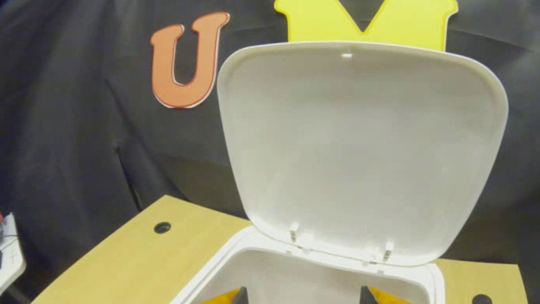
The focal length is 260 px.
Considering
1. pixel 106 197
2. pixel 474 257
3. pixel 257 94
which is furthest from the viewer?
pixel 106 197

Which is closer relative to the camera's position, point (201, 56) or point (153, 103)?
point (201, 56)

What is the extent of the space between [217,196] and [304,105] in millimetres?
595

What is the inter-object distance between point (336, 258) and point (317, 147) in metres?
0.120

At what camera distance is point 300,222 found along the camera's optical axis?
0.662 feet

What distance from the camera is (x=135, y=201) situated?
3.286 ft

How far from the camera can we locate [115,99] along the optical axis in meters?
0.845

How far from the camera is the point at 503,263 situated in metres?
0.347

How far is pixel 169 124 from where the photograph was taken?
69.8cm

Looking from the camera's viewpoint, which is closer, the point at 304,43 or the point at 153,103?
the point at 304,43

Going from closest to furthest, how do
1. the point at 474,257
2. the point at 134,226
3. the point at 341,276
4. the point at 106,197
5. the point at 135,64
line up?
1. the point at 341,276
2. the point at 474,257
3. the point at 134,226
4. the point at 135,64
5. the point at 106,197

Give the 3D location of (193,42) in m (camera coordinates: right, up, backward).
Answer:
(-0.210, 0.331, -0.583)

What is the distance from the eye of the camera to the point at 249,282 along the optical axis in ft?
0.755

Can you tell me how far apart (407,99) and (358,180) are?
70mm

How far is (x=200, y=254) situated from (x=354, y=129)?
0.542 metres

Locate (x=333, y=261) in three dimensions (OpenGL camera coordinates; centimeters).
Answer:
(5.4, -11.0, -19.7)

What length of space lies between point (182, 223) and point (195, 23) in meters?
0.628

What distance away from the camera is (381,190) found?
0.155 m

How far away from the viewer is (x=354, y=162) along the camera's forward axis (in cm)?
15.6

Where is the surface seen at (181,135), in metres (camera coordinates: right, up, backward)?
(-0.255, 0.057, -0.684)

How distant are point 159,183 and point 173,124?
0.947ft

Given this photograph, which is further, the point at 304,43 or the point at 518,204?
the point at 518,204

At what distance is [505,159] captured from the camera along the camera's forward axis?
0.292m
